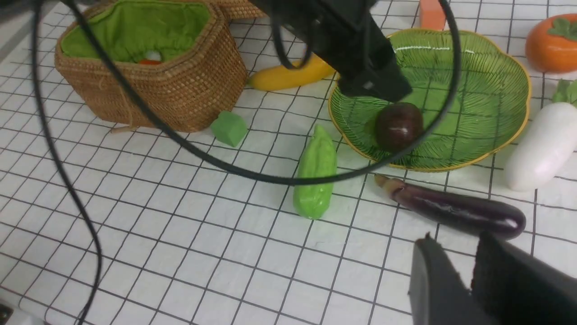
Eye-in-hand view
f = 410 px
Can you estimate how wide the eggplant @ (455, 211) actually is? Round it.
It measures about 0.04 m.
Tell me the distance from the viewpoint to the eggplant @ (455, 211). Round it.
It's 0.44 m away.
